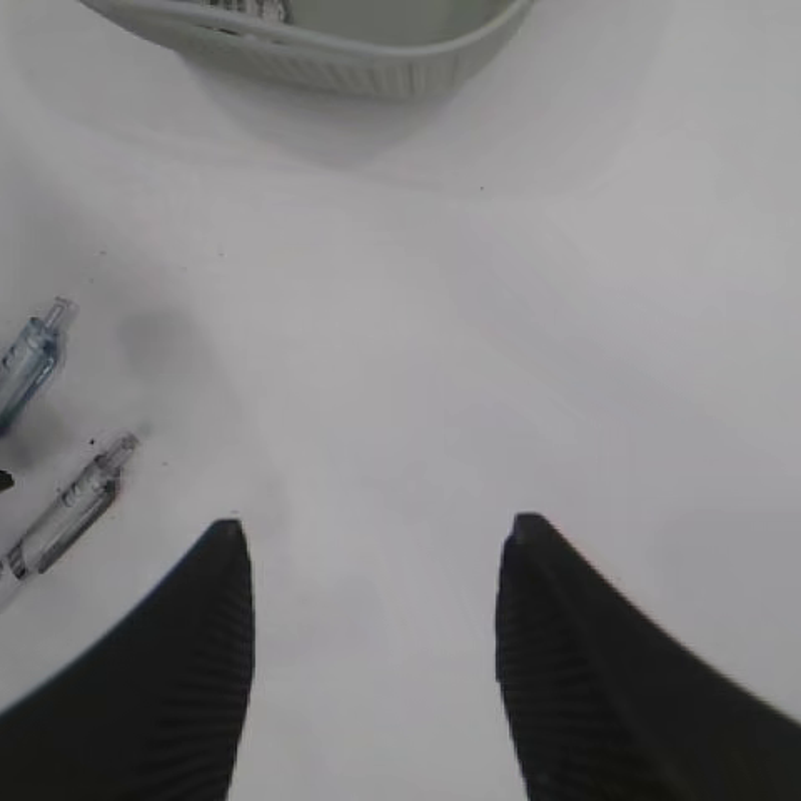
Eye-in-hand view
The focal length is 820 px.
gap between jaw tips and the grey pen seen at 90,496 in centimetres? Round it. -> 20 centimeters
how much further does the gripper need to advance to be level with the basket seen at 416,54
In centimetres, please. Round it. -> 11 centimeters
Which direction, left or right, aligns the end effector with the basket seen at 416,54? -> right
